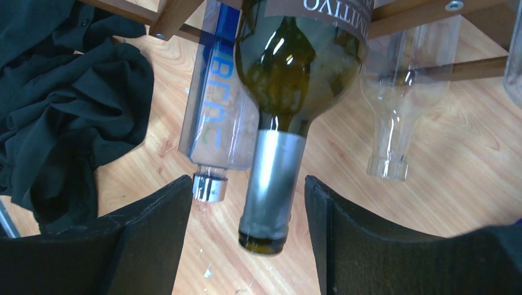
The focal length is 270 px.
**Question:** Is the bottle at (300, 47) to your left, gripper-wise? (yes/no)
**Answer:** no

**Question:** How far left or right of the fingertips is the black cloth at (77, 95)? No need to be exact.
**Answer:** left 22cm

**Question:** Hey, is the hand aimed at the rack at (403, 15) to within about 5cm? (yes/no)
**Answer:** no

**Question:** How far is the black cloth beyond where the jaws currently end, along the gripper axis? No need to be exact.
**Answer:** 17cm

